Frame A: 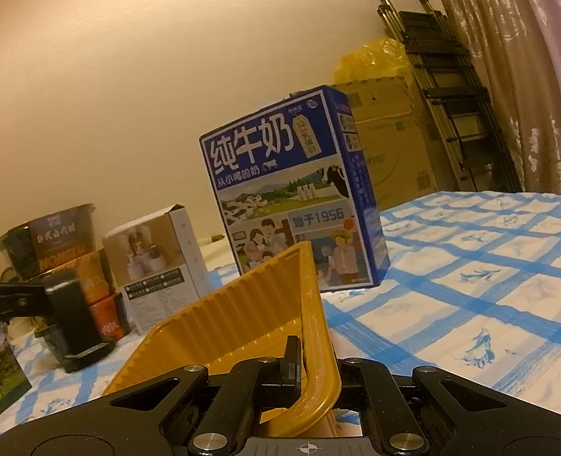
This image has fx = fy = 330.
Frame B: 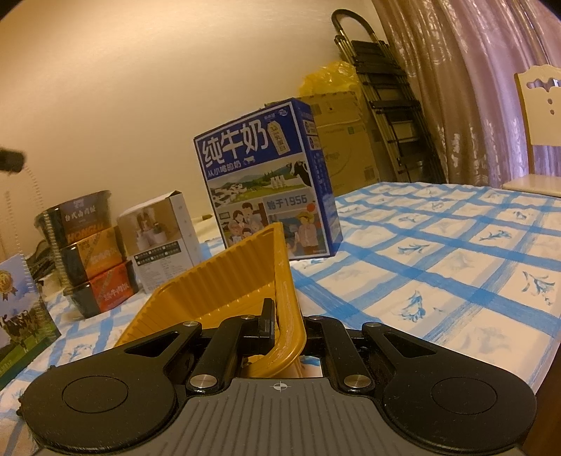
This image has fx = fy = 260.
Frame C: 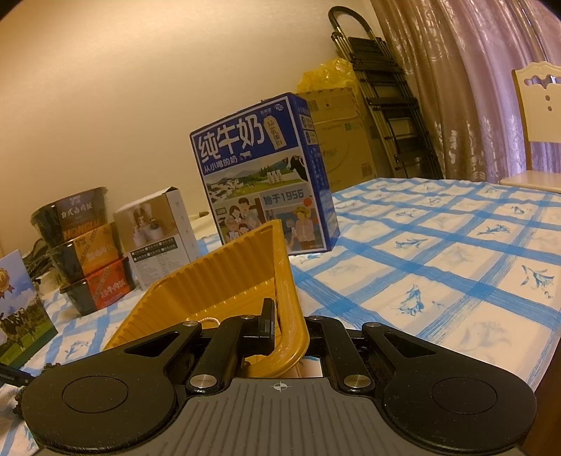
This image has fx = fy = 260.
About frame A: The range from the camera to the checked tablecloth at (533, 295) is 264 mm.
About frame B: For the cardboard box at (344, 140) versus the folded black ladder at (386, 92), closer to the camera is the cardboard box.
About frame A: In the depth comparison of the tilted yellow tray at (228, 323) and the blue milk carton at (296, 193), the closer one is the tilted yellow tray.
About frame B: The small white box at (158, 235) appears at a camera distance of 498 mm.
